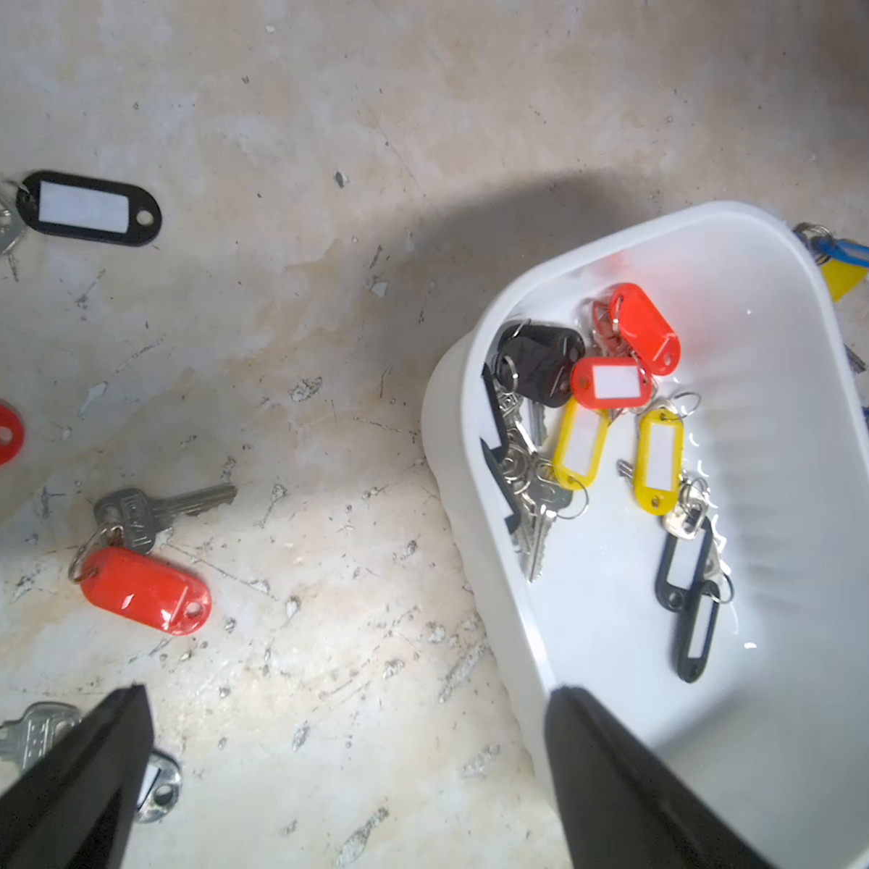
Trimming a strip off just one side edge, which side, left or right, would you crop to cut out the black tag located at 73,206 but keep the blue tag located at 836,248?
Left
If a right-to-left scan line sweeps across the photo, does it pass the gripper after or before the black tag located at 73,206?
Before
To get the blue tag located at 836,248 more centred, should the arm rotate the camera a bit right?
Yes
